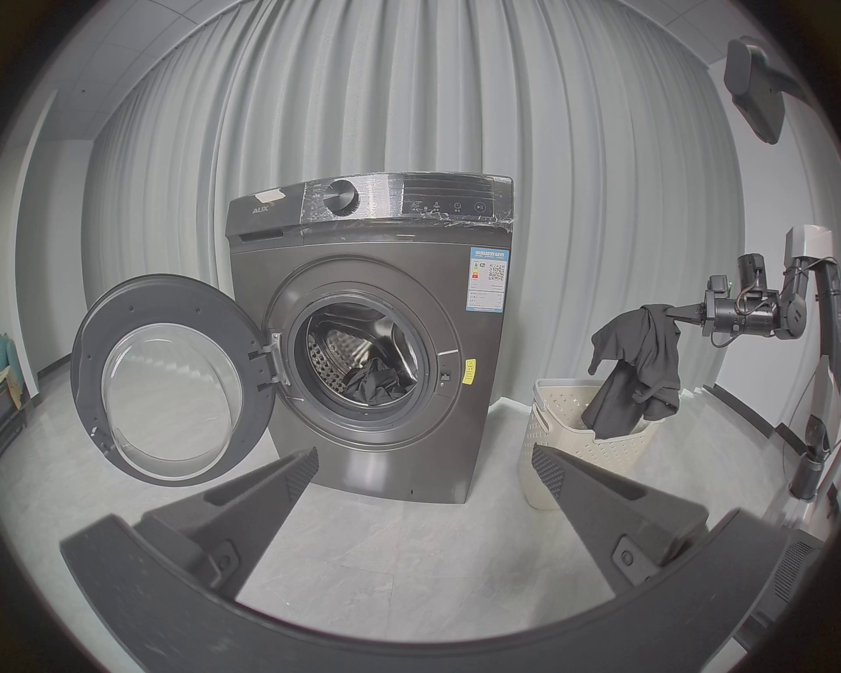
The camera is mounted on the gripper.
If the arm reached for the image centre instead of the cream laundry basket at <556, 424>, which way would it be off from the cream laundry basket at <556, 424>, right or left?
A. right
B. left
B
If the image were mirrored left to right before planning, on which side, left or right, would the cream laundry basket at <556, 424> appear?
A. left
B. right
A
